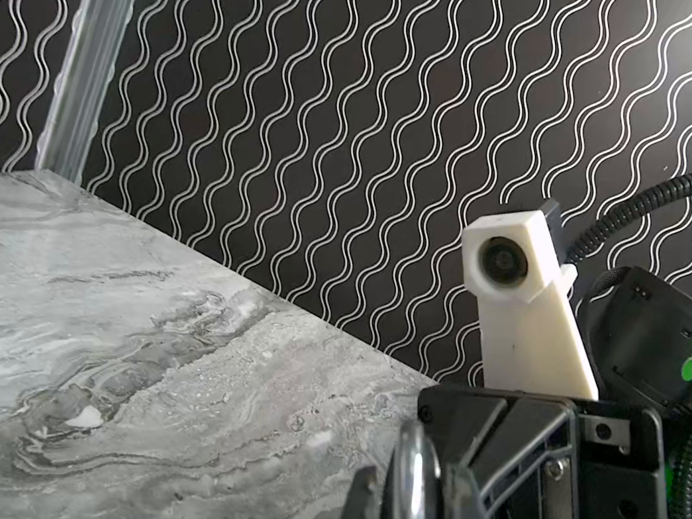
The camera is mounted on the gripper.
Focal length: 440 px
Distance of the silver shackle at (412, 510) from the lens? (in meters) Return JSON. Answer: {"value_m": 0.075}
Distance of pixel (195, 226) from the lens? (in meters) Return JSON. Answer: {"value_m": 0.698}
Distance of pixel (681, 473) from the lens? (in meters) Return JSON. Answer: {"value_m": 0.204}
Distance of pixel (451, 330) from the lens? (in meters) Return JSON. Answer: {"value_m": 0.629}
Distance of pixel (27, 210) from the lens? (in meters) Return JSON. Answer: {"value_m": 0.551}
Distance of pixel (506, 291) from the lens? (in meters) Return JSON. Answer: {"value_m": 0.174}
I'd like the distance from the camera to pixel (659, 2). (in meters) Return JSON. Answer: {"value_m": 0.463}
Checking: how far is pixel (659, 2) from the silver shackle at (412, 510)? (in meters) Return JSON. Answer: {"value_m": 0.623}
